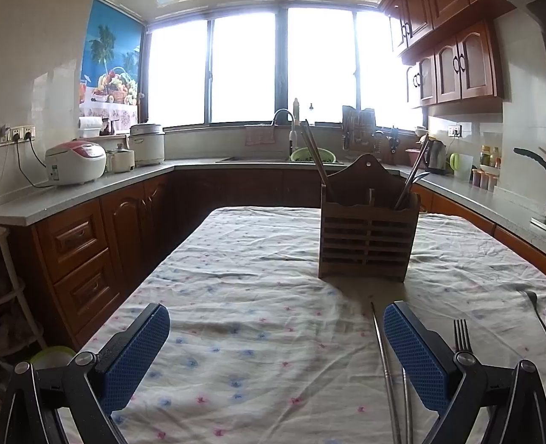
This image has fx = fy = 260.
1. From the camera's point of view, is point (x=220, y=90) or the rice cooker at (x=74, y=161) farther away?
Point (x=220, y=90).
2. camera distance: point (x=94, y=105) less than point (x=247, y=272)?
Nope.
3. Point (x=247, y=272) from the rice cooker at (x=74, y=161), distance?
1.10 meters.
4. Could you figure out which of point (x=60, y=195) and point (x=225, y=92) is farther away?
Point (x=225, y=92).
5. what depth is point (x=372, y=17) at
1.76 meters.
